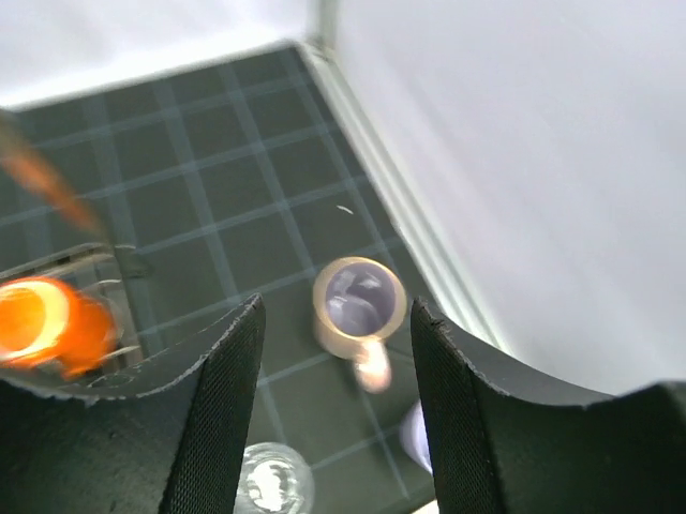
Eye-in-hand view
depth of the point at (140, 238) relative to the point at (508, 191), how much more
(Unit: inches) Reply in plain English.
3.7 inches, approximately.
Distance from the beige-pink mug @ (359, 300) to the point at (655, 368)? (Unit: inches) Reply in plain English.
Just about 11.8 inches.
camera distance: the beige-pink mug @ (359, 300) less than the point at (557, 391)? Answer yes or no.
No
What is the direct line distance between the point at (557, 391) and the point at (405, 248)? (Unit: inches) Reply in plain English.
Roughly 20.2 inches in a straight line.
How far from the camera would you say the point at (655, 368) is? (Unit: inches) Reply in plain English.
Somewhere near 14.4 inches.
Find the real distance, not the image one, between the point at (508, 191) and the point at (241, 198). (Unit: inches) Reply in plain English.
Estimated: 13.9 inches.
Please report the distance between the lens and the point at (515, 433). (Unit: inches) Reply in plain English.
Looks like 2.4 inches.
